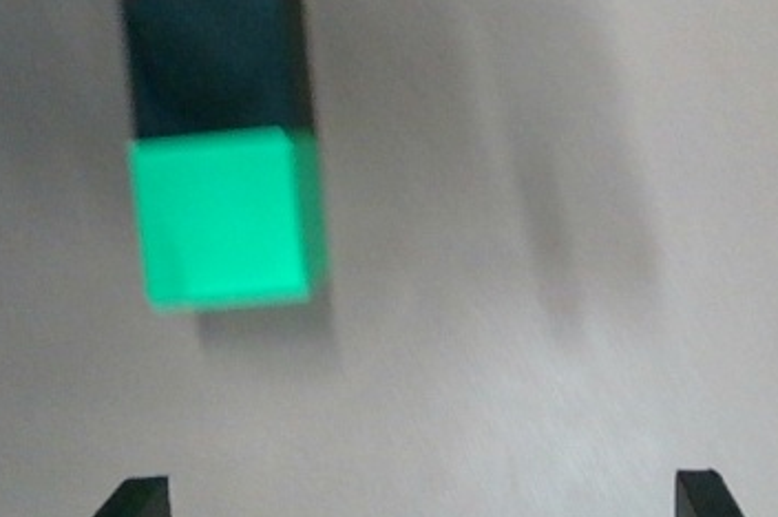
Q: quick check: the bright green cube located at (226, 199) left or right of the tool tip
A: left
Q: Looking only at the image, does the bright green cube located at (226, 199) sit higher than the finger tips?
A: yes
